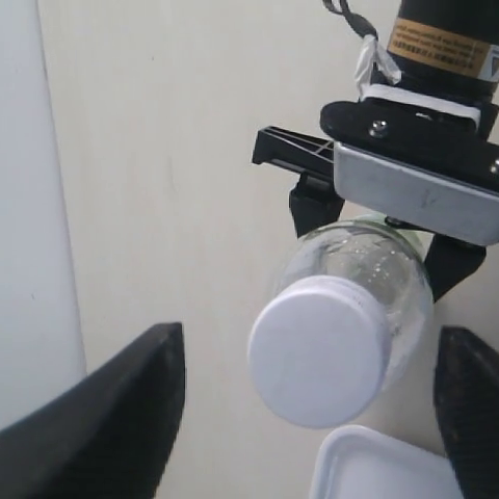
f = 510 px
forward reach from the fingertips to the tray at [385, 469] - 175 millimeters.
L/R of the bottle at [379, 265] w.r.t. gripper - Right.
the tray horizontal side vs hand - Right.
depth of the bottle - 184 millimeters.
